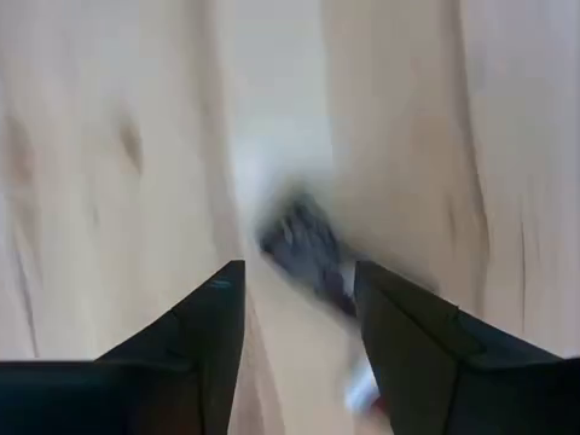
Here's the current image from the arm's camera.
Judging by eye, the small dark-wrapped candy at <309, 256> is 0.175 meters from the camera.
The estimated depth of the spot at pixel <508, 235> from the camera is 0.159 meters.
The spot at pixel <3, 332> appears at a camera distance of 0.216 meters.
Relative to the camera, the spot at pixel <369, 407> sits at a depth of 0.184 meters.
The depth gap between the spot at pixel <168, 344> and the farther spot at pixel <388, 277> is 0.035 meters.
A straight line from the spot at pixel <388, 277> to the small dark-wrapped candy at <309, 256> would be 0.080 meters long.
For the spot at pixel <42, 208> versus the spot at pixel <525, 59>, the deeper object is the spot at pixel <42, 208>.
